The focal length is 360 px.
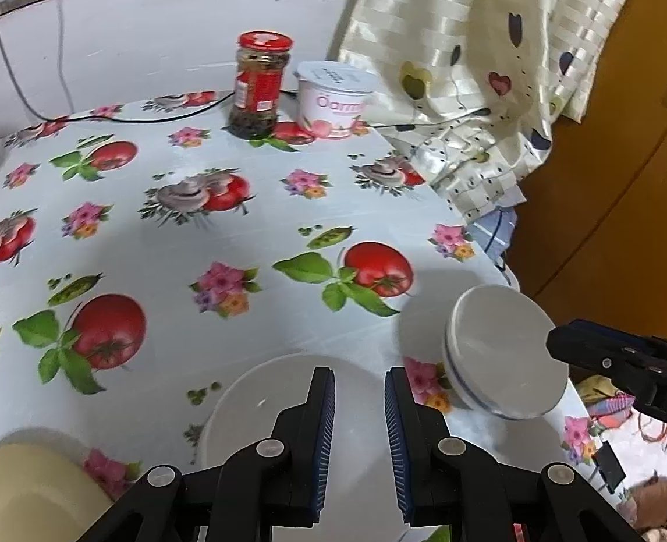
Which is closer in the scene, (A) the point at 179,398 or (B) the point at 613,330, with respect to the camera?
(B) the point at 613,330

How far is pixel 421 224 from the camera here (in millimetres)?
397

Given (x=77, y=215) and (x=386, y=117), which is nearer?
(x=77, y=215)

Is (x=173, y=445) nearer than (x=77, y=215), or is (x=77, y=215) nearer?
(x=173, y=445)

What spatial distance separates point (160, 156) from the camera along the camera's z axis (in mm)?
384

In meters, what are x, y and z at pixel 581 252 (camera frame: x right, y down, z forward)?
(0.688, -0.060, 0.825)

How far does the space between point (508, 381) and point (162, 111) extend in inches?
21.50

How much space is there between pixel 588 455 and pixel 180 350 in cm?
37.5

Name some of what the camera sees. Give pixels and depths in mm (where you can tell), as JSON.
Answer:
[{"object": "red-lidded jar", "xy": [260, 84], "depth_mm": 381}, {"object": "curtain", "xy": [475, 43], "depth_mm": 542}, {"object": "white bowl", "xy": [266, 421]}, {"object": "yogurt tub", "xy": [336, 98], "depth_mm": 426}]

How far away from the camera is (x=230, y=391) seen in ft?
0.535

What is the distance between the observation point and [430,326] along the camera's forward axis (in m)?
0.307

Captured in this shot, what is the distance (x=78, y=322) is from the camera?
234 millimetres

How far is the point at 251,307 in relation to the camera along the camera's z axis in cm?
28.2

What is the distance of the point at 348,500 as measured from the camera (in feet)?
0.466

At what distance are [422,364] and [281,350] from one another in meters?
0.115

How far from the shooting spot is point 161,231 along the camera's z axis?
12.24 inches

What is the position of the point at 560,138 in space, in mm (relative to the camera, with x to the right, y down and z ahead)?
(626, -383, 809)

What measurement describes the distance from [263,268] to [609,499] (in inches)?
15.89
